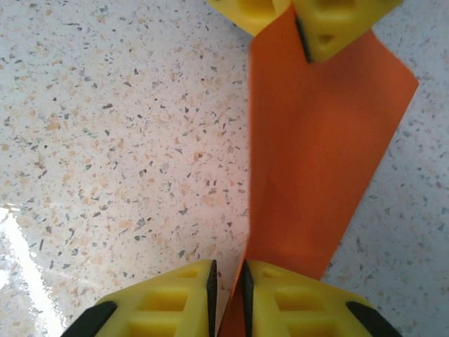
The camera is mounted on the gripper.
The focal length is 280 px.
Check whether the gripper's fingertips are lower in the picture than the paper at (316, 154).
Yes

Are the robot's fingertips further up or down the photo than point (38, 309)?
Up

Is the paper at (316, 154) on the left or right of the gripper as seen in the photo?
Right

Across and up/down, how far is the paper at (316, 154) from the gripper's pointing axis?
3.9 cm to the right; 2.4 cm up

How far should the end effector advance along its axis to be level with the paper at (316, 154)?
4.6 cm

